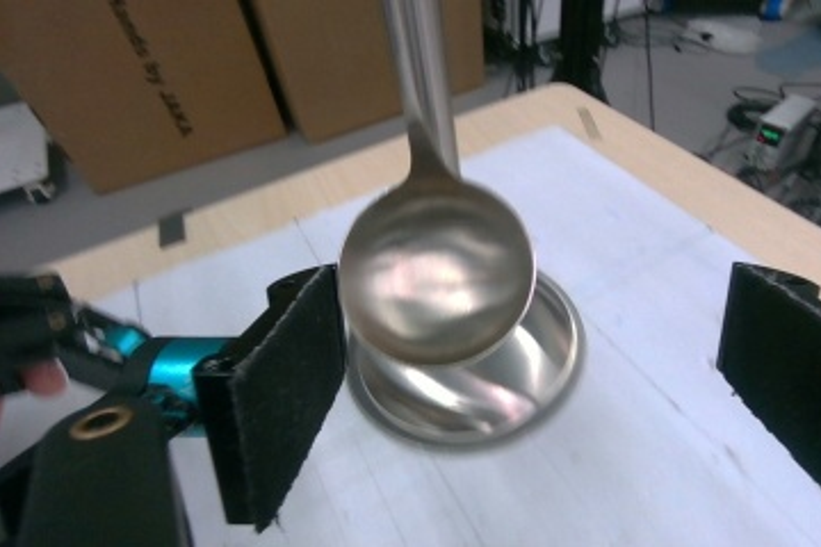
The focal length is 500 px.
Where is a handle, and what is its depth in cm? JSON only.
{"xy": [423, 101], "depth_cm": 19.4}
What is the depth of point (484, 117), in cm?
53.8
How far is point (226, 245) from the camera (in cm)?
41.4
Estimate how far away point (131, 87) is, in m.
1.445
